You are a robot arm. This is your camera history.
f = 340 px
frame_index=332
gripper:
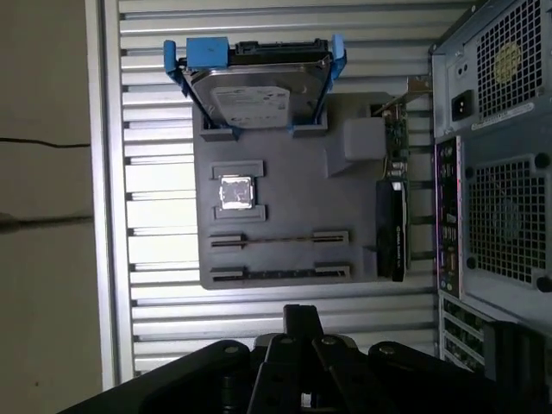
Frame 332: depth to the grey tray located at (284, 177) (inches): 14.5
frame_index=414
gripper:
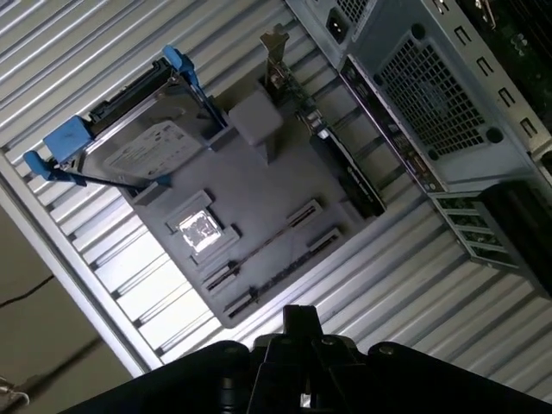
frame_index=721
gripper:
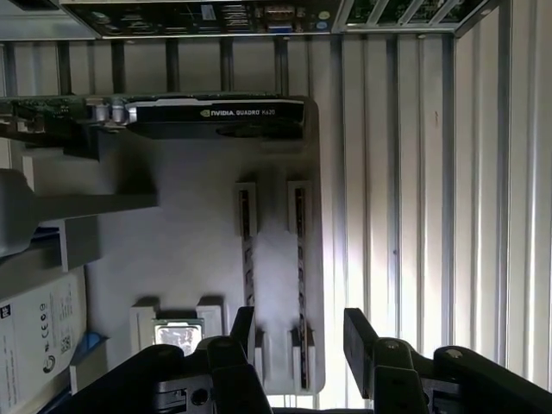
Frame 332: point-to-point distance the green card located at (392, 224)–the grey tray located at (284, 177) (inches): 4.9
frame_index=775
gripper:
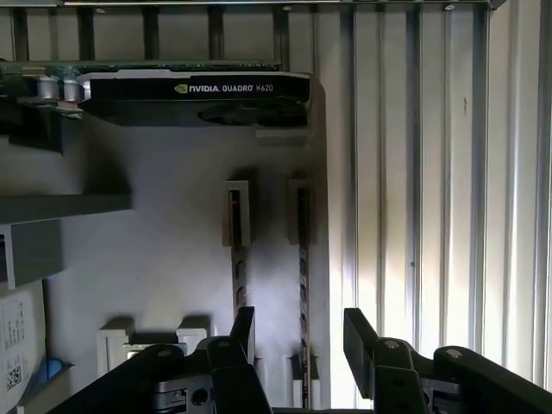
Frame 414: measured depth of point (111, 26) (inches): 14.4
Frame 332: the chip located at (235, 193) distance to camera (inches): 14.1
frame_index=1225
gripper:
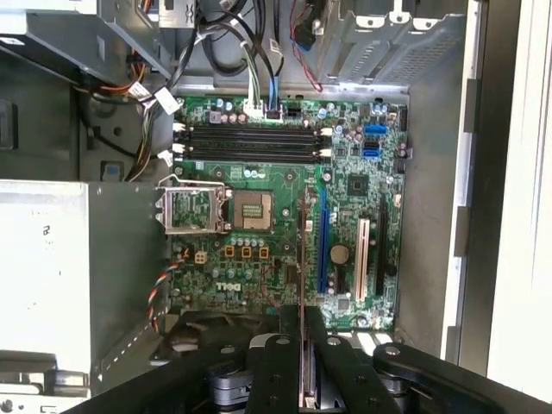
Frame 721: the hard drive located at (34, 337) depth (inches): 7.6
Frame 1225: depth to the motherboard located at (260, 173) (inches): 14.2
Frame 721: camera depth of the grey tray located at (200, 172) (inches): 9.5
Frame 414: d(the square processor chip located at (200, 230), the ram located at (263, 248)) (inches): 2.7
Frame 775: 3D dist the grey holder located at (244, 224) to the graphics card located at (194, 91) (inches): 3.0
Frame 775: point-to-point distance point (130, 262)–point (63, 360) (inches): 3.0
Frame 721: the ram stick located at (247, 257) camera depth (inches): 9.1
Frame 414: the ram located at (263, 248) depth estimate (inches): 14.3
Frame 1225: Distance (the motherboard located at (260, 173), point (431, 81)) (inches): 7.2
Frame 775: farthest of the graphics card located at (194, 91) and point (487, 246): point (487, 246)
